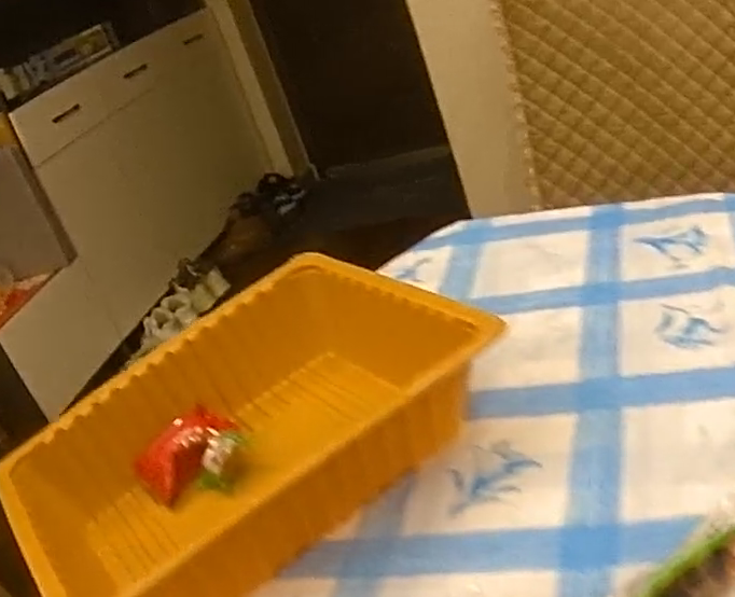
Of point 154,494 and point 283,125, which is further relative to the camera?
point 283,125

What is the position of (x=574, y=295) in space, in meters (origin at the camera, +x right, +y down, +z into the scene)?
(0.144, -0.004, 0.554)

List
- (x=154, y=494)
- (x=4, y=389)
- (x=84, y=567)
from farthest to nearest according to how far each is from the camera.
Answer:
(x=4, y=389) > (x=154, y=494) > (x=84, y=567)

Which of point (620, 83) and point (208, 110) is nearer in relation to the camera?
point (620, 83)

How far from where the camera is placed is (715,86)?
112.4cm

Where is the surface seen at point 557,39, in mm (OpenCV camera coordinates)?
(275, -406, 1168)

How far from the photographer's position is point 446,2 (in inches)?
55.23

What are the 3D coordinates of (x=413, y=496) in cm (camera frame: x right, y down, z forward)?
(2.5, 10.7, 42.7)

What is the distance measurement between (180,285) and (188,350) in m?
2.195

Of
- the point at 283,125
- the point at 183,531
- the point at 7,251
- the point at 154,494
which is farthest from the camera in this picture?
the point at 283,125

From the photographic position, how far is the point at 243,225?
2.987 meters

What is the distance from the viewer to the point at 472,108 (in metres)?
1.494

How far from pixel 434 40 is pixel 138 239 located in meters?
1.444

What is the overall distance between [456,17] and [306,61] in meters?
1.971

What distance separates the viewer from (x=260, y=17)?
3221 millimetres

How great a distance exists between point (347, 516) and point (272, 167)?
306.6cm

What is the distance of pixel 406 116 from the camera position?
325.8 centimetres

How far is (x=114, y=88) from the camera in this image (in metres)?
2.529

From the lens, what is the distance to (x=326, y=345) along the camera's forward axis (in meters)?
0.584

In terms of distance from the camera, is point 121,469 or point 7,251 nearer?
point 121,469

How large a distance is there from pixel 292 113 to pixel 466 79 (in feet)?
6.648

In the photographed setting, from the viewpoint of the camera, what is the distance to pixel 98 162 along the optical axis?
2434 millimetres

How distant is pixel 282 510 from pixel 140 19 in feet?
9.415
